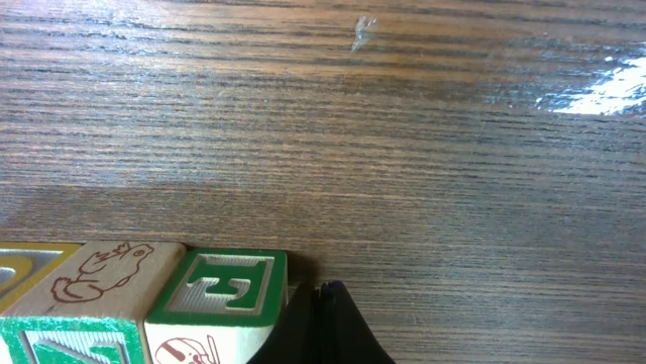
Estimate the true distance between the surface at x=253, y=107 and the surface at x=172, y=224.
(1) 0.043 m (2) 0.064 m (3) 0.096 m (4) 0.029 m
1
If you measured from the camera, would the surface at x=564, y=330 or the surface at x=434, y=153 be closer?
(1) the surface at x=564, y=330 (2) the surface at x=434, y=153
2
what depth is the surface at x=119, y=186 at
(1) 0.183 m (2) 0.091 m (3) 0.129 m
2
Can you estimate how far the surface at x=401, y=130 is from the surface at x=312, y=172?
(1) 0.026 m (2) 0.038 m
1
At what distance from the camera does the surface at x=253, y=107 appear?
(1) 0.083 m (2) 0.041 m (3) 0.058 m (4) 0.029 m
1
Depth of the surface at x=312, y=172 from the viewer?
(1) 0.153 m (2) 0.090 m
2
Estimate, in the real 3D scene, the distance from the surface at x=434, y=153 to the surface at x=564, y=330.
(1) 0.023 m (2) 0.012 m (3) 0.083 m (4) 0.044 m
3
